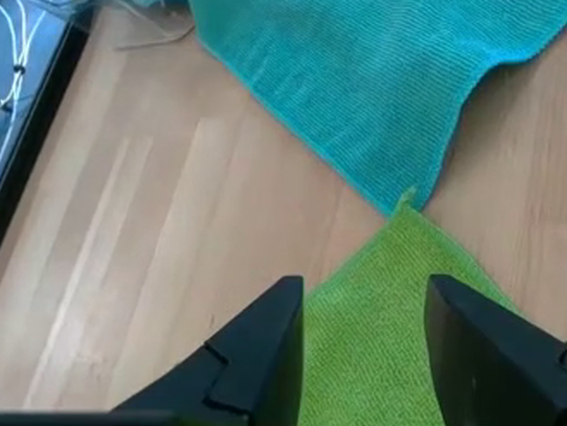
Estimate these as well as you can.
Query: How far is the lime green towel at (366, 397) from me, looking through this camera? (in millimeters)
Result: 231 mm
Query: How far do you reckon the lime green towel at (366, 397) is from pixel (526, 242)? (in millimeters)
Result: 91 mm
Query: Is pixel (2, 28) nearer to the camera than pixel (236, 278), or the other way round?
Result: pixel (236, 278)
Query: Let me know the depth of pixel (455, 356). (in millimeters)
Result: 88 mm
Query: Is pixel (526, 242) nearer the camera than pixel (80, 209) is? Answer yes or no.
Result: yes
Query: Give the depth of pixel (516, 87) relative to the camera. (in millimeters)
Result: 243 mm
